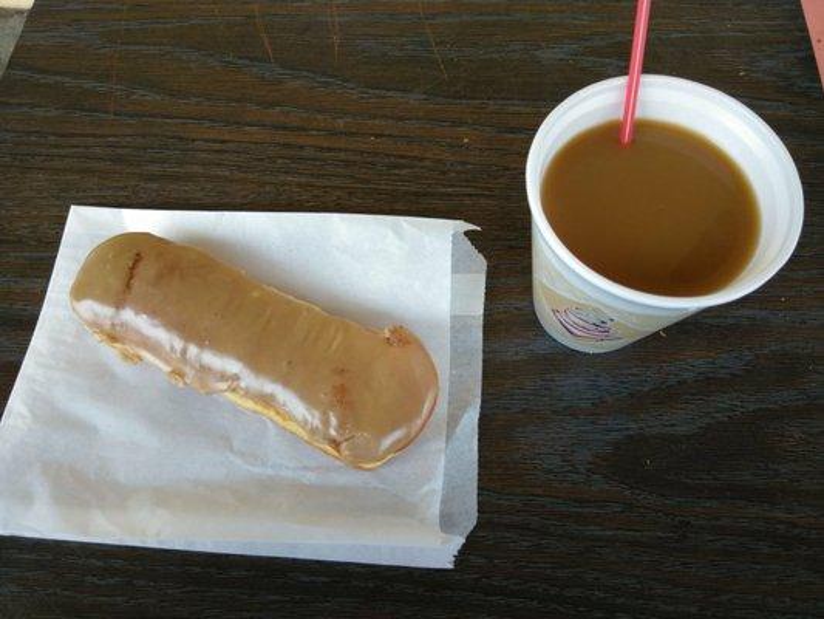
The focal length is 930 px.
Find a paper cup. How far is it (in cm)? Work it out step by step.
Pixel: (631, 308)
Edges: (541, 321), (755, 116)
Span in the image = √((755 − 541)² + (321 − 116)²) = 296 px
Real span ≈ 10.3 cm
Distance = focal length × real span ÷ span in the image = 930 × 10.3 ÷ 296 = 32.4 cm
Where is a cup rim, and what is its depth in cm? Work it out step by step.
Pixel: (631, 291)
Edges: (526, 167), (798, 226)
Span in the image = √((798 − 526)² + (226 − 167)²) = 278 px
Real span ≈ 8.9 cm
Distance = focal length × real span ÷ span in the image = 930 × 8.9 ÷ 278 = 29.8 cm
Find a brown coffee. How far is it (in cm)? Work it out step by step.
Pixel: (653, 208)
Edges: (546, 172), (756, 243)
Span in the image = √((756 − 546)² + (243 − 172)²) = 222 px
Real span ≈ 7.9 cm
Distance = focal length × real span ÷ span in the image = 930 × 7.9 ÷ 222 = 33.1 cm
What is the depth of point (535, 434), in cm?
36.0
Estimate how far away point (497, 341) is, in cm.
37.5
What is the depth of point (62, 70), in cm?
43.7
